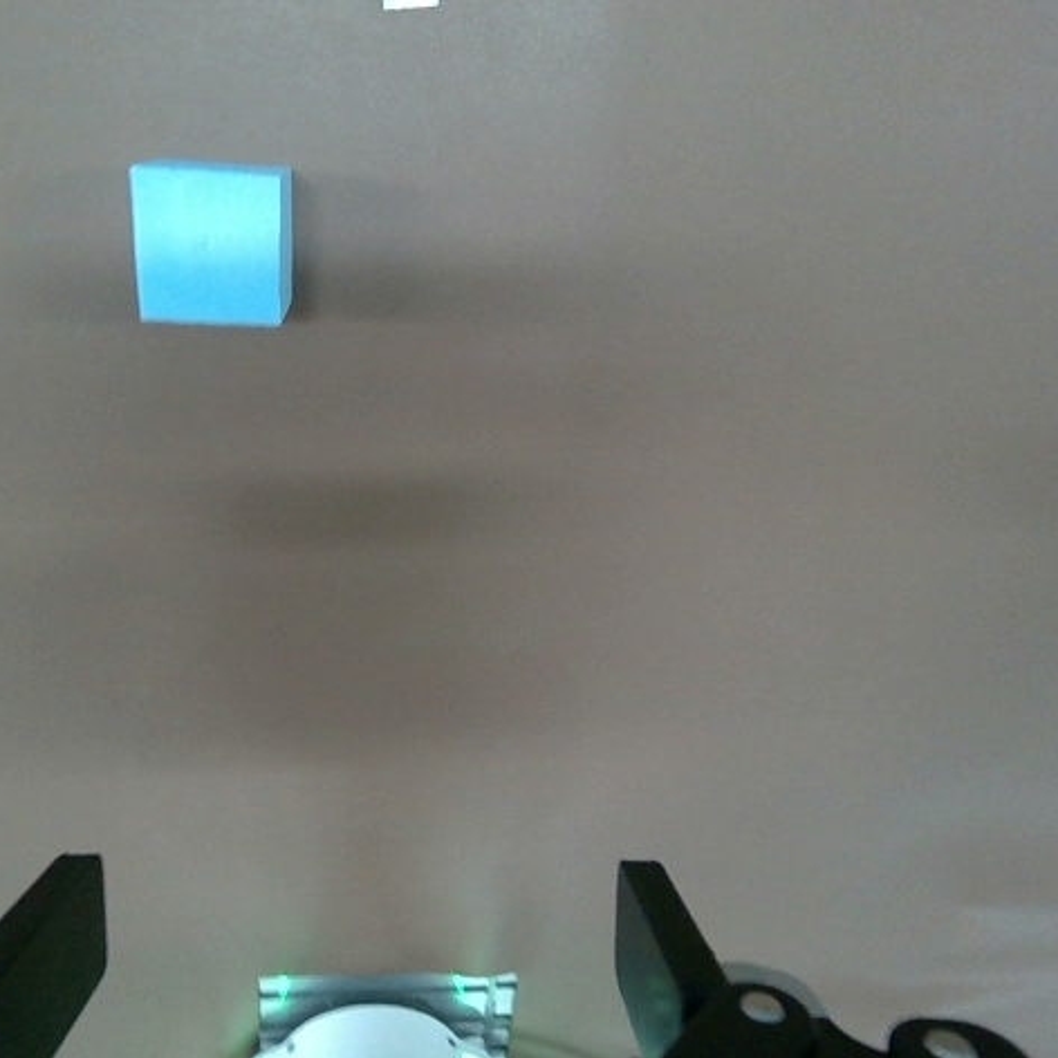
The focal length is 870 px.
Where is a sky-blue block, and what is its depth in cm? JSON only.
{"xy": [211, 223], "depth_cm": 35.6}
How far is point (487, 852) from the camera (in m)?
0.61
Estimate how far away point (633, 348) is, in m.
0.45
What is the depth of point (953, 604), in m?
0.53
